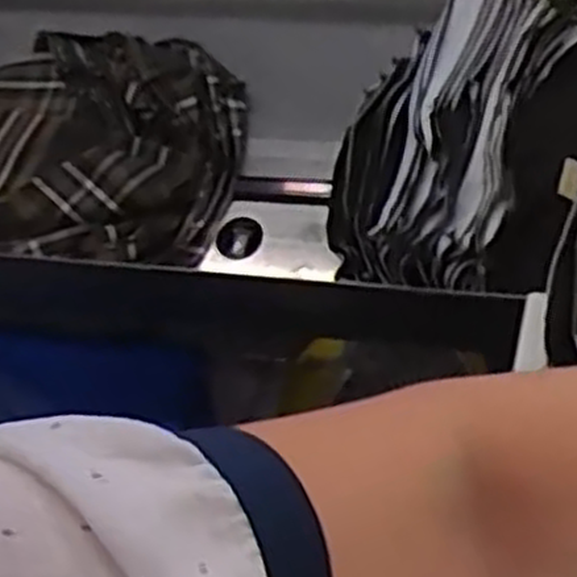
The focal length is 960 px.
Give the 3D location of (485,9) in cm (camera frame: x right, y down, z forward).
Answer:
(14.1, -19.8, 69.0)

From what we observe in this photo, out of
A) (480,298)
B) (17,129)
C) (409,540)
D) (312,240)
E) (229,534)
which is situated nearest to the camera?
(229,534)

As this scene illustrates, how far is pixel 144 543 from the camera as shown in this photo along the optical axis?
259mm

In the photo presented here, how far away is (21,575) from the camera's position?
0.250 m

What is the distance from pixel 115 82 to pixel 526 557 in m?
0.602

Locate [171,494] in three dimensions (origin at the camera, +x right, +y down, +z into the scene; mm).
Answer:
(-33, 59, 272)

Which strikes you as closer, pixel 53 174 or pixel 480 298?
pixel 480 298

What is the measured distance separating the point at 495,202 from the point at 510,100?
79mm

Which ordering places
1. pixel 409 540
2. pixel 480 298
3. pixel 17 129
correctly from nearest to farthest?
pixel 409 540, pixel 480 298, pixel 17 129

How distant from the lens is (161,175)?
30.25 inches

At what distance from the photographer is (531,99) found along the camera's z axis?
0.659m

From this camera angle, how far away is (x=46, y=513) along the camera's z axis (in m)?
0.264

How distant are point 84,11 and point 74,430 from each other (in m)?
0.675

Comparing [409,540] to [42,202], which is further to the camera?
[42,202]

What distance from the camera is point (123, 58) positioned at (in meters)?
0.825

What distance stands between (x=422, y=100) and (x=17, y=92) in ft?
1.190

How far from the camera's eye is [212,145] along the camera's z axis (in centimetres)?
77.8

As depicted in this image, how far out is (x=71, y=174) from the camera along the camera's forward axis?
2.557ft

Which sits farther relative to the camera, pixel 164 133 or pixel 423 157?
pixel 164 133

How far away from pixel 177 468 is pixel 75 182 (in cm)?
52.7

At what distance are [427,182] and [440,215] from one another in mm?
29

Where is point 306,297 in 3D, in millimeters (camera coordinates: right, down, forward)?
(12, 6, 628)

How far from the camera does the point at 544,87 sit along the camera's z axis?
2.182ft
